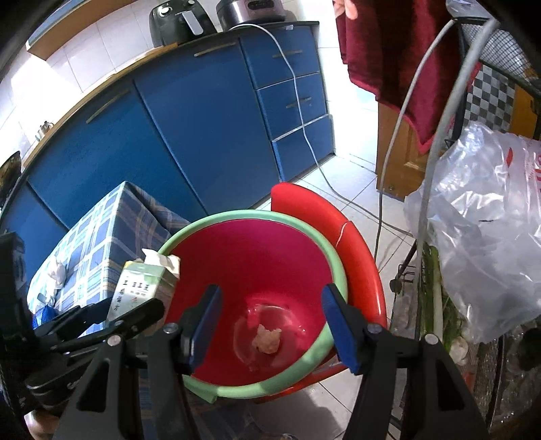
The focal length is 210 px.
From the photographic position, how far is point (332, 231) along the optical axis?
24.8 cm

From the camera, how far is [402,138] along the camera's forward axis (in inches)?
23.16

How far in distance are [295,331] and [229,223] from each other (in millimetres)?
244

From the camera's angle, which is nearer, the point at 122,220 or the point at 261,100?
the point at 122,220

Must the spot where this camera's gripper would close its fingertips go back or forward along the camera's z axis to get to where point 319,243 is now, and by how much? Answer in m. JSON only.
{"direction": "forward", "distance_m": 0.108}

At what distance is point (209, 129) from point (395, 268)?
0.822m

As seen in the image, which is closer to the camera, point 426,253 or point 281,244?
point 281,244

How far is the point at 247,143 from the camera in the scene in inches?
29.64

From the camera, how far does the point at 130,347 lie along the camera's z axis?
64mm

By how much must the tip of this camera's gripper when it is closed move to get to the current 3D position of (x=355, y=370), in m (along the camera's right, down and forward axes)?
(0.031, 0.015, -0.067)

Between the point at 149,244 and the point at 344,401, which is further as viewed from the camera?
the point at 344,401

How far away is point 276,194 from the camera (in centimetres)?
32.6

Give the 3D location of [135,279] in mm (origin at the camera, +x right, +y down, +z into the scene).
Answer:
(-129, 42, 163)

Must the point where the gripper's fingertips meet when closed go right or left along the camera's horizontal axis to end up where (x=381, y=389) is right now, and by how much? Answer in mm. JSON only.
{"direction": "right", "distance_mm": 33}

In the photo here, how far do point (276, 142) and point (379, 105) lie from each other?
0.464 meters

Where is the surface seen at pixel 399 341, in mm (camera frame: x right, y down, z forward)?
(56, 46, 68)

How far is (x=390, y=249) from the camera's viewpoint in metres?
0.696

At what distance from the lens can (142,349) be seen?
6.5 cm

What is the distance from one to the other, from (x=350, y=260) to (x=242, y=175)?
702 mm

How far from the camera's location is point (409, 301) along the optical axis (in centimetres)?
38.5

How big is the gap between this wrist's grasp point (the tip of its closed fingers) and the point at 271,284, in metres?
0.273

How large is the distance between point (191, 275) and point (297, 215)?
0.186 m

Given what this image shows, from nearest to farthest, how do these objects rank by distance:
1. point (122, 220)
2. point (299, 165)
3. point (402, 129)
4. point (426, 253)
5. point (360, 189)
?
1. point (122, 220)
2. point (426, 253)
3. point (402, 129)
4. point (360, 189)
5. point (299, 165)

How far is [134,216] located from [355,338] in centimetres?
39.7

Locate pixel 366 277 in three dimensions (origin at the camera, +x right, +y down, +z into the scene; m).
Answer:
(0.098, 0.044, 0.194)

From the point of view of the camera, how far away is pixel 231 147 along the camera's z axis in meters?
0.723

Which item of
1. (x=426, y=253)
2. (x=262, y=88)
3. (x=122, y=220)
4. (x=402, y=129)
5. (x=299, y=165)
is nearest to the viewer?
(x=122, y=220)
